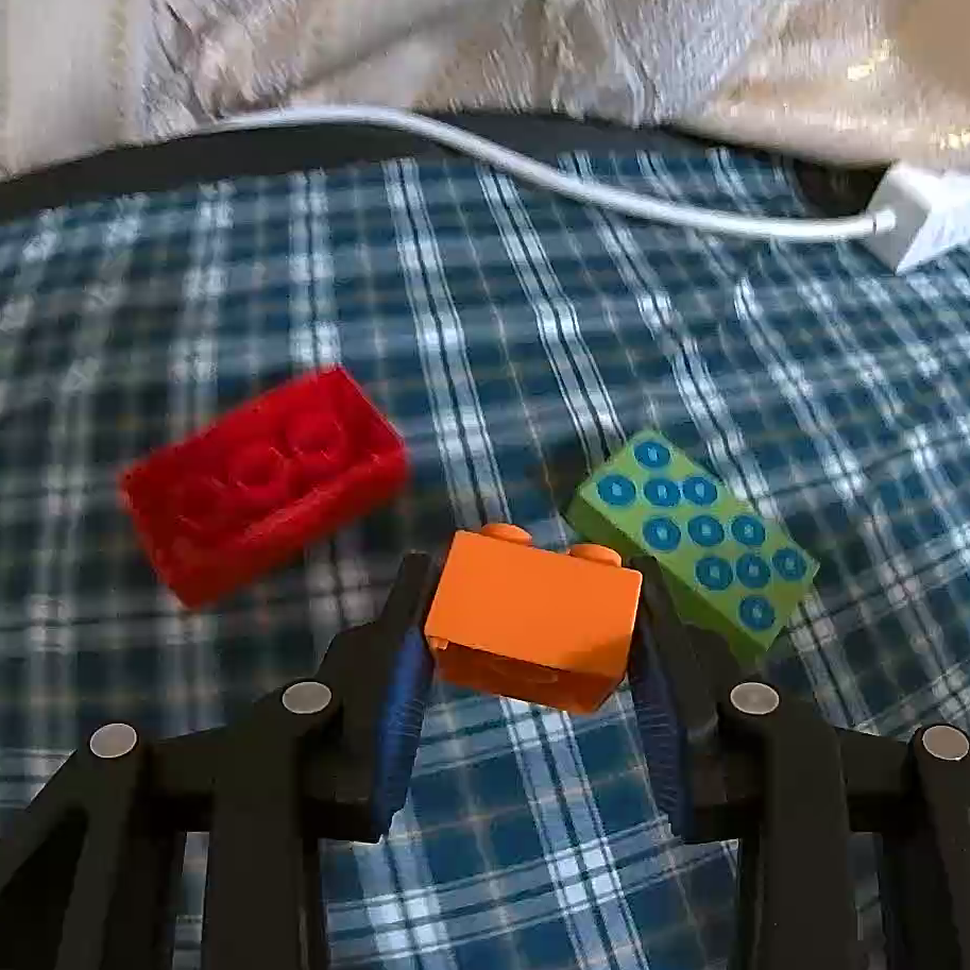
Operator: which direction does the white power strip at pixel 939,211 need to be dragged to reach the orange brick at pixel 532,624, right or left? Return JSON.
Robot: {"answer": "left"}
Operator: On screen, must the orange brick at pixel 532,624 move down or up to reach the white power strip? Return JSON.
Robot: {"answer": "up"}
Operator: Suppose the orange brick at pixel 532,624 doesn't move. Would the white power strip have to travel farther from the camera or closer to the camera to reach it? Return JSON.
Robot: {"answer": "closer"}
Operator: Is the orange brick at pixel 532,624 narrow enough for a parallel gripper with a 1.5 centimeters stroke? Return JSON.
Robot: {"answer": false}
